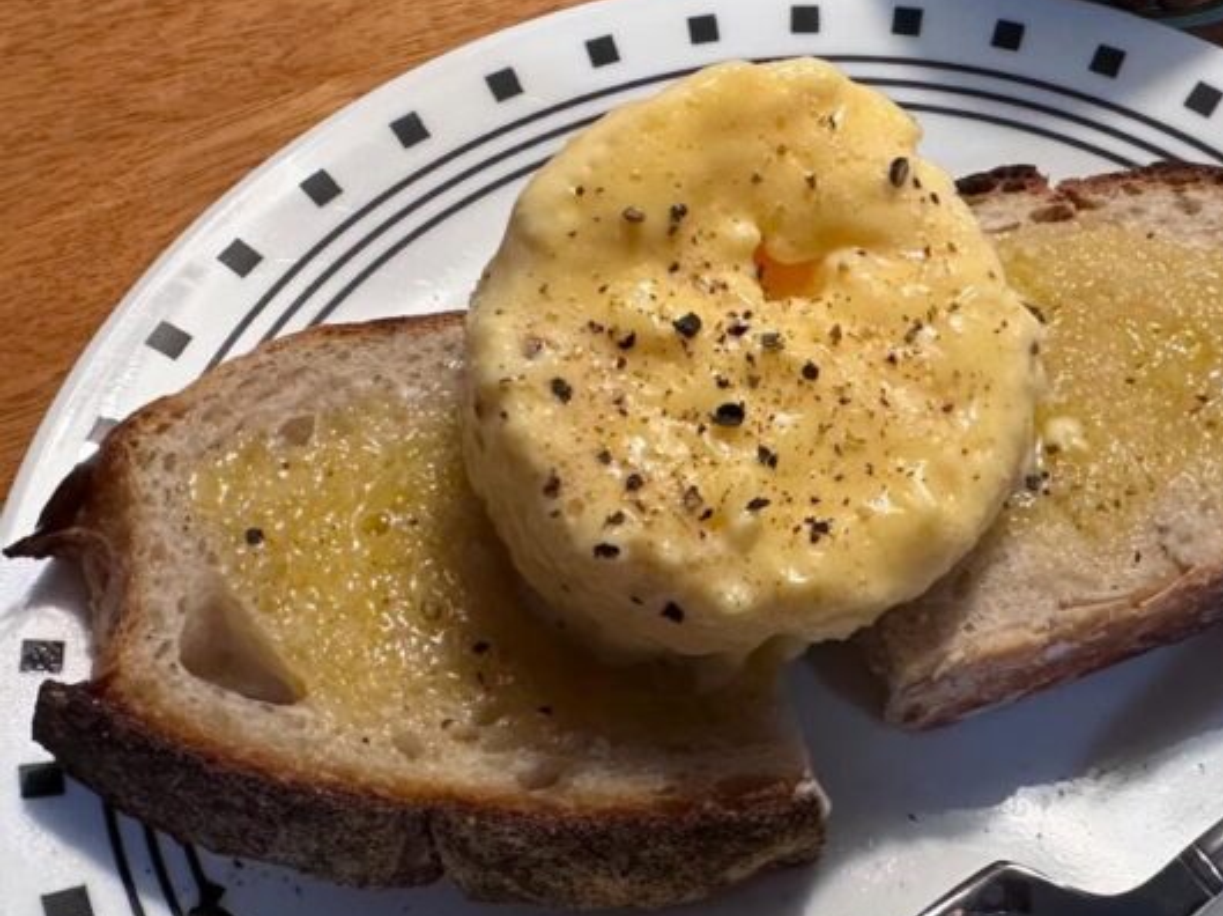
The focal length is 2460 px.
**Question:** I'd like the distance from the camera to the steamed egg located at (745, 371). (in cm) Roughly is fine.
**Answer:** 30 centimetres

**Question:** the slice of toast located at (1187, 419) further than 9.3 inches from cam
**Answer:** Yes

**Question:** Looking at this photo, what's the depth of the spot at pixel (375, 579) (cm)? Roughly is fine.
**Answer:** 31 centimetres

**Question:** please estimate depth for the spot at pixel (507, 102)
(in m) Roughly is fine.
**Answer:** 0.36 metres

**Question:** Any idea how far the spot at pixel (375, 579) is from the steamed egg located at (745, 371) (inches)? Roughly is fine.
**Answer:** 2 inches

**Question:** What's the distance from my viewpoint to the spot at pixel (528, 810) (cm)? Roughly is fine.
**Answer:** 29 centimetres

